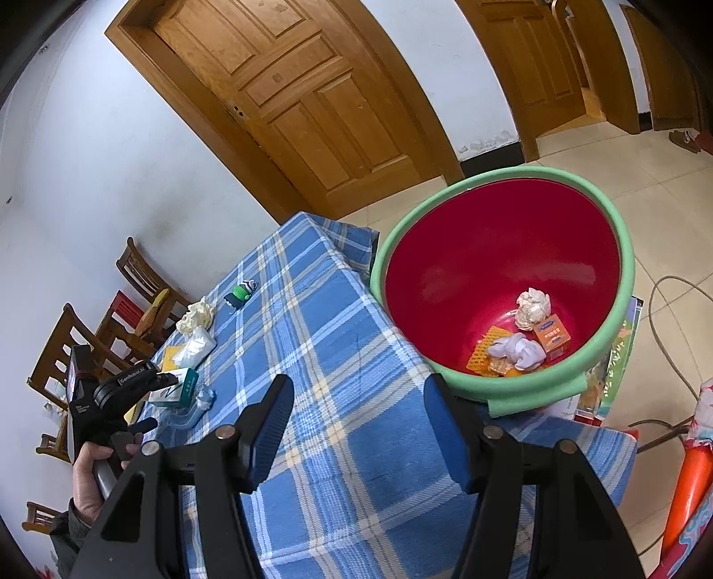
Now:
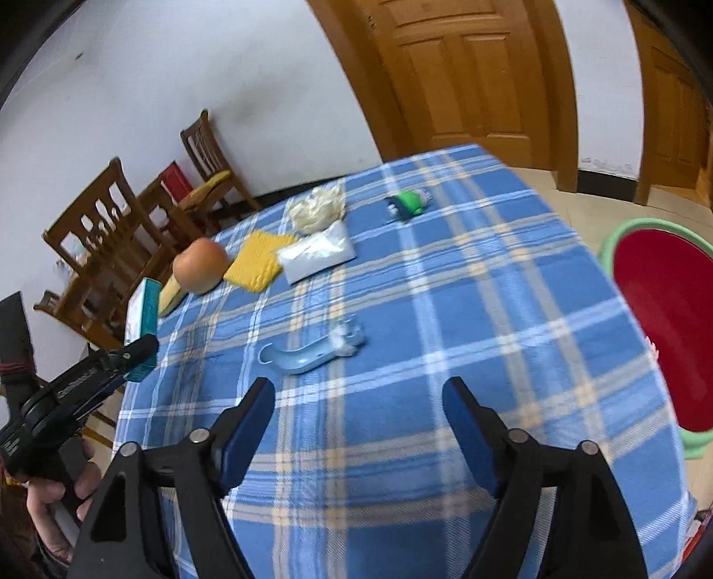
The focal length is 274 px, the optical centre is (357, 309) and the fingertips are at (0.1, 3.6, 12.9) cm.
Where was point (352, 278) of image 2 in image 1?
[213, 361]
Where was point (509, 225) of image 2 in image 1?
[293, 281]
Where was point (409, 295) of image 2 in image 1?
[235, 361]
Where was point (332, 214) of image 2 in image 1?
[205, 320]
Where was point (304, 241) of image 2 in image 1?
[184, 346]
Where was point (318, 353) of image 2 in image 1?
[195, 412]
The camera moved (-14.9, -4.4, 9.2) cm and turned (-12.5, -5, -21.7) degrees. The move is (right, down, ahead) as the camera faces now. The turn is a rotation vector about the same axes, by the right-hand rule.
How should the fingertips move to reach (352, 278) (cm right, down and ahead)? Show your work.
Same point in image 1: (213, 361)
Lens distortion: too large to triangulate
Estimated depth ≈ 23.2 cm
Right of the camera = (x - centre x) × depth / focal length = (352 - 357) × 23.2 / 274 = -0.4 cm
Down from the camera = (y - centre y) × depth / focal length = (278 - 309) × 23.2 / 274 = -2.6 cm
From the fingertips = (right, down, depth) - fingertips = (-0.4, -2.6, 23.2) - (0.1, 3.6, 12.9) = (-0.5, -6.2, 10.3) cm
Between the fingers? no
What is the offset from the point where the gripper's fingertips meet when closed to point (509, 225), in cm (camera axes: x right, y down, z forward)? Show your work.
Same point in image 1: (293, 281)
Lens distortion: too large to triangulate
Estimated depth ≈ 20.3 cm
Right of the camera ≈ 13.2 cm
Down from the camera ≈ -7.3 cm
From the fingertips = (right, down, depth) - fingertips = (13.2, -7.3, 20.3) - (0.1, 3.6, 12.9) = (13.1, -10.9, 7.4) cm
Between the fingers? no
